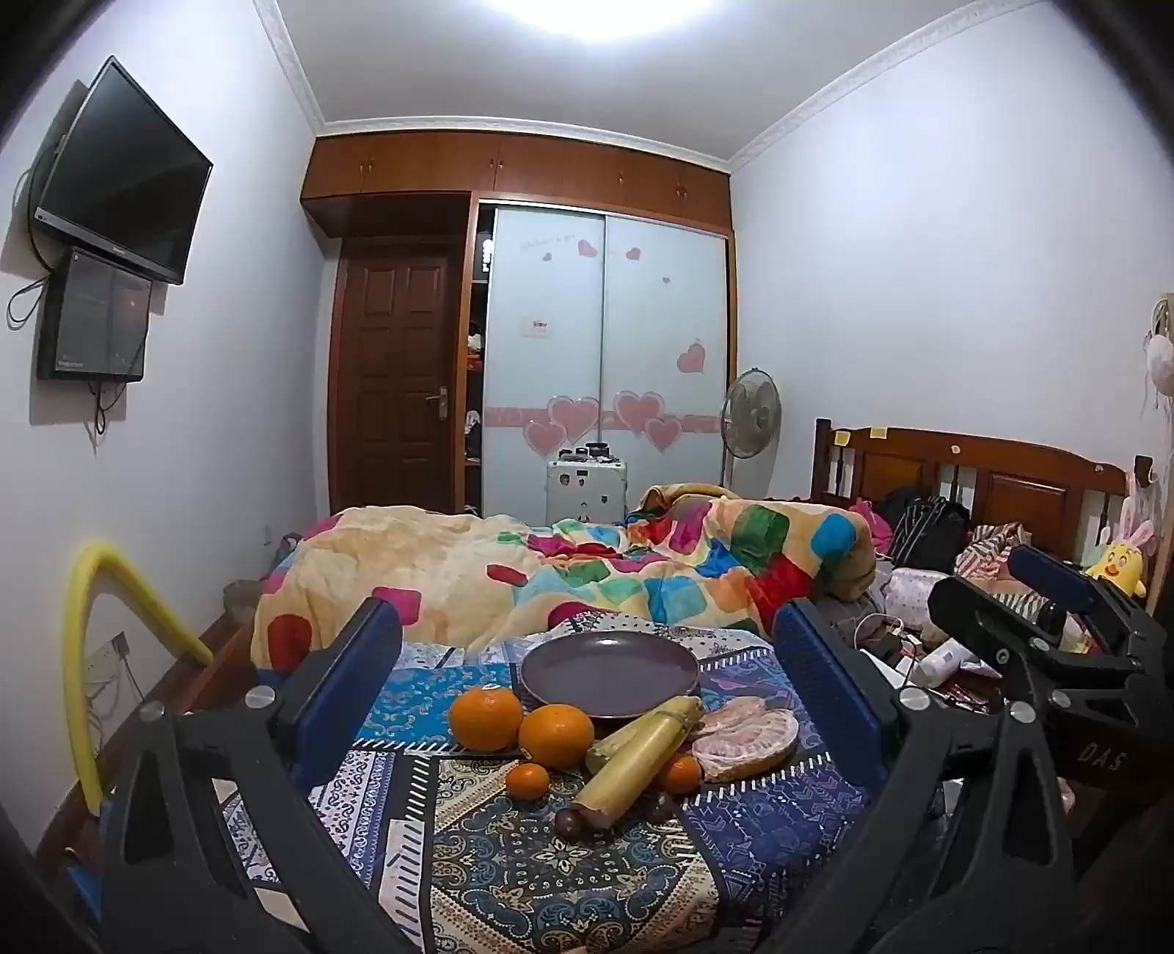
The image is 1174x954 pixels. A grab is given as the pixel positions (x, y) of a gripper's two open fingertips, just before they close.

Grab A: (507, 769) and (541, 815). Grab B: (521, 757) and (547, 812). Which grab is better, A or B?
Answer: A

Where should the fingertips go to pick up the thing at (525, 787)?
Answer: [[492, 782], [566, 791]]

